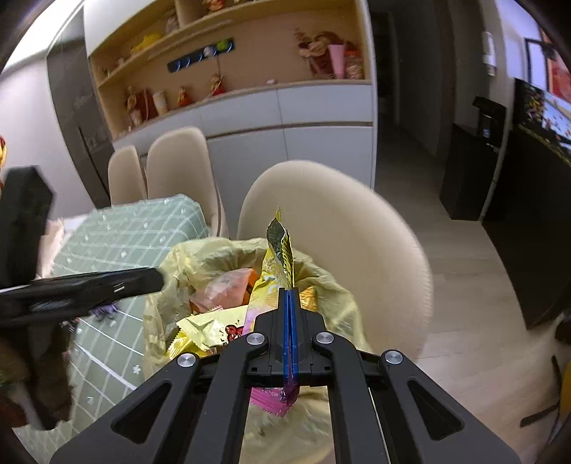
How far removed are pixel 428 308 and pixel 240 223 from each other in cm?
34.8

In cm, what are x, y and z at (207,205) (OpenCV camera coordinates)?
(-32.5, -14.3, 86.6)

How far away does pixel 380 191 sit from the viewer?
1780mm

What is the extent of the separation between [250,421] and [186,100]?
1.534 m

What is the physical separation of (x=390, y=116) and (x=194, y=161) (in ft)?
13.045

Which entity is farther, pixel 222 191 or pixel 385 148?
pixel 385 148

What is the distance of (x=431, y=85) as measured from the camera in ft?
5.595

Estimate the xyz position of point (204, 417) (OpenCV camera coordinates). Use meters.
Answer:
(-0.022, 0.047, 0.042)

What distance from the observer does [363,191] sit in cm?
21.9

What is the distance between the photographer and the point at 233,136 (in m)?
1.005

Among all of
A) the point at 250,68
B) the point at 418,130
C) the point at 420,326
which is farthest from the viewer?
the point at 418,130

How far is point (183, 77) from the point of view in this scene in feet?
3.333

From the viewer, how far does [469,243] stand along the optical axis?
3.919ft

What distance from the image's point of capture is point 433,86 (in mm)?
1672

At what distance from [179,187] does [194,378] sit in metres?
0.973

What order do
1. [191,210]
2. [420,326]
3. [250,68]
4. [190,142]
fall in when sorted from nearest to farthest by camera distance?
1. [420,326]
2. [191,210]
3. [190,142]
4. [250,68]

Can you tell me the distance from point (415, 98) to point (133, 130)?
129.99 inches

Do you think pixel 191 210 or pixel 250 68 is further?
pixel 250 68

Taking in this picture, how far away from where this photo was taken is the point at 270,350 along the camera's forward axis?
77 millimetres

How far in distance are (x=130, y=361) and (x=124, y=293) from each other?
0.188 m

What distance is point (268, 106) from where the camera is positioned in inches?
34.59

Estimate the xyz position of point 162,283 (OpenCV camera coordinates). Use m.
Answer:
(-0.093, 0.033, 0.146)
